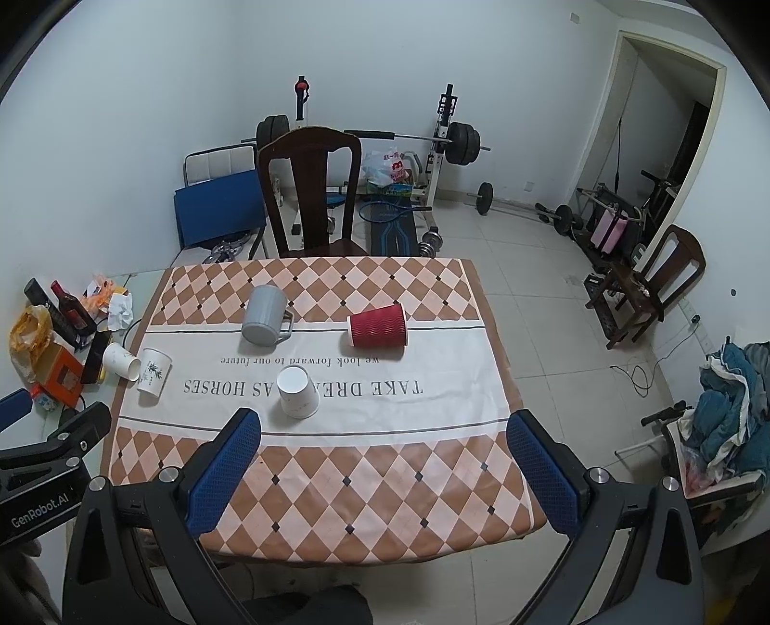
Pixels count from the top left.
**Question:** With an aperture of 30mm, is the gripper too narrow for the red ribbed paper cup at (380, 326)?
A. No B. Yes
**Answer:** B

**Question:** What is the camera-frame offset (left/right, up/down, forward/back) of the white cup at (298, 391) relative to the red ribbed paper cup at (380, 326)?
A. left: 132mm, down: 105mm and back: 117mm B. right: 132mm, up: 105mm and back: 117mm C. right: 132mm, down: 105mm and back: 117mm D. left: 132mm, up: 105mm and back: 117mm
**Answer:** A

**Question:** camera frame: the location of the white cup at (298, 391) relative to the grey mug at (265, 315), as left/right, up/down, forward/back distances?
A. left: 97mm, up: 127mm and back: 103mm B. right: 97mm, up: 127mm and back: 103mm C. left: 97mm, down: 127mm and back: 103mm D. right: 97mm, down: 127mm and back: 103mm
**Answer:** D

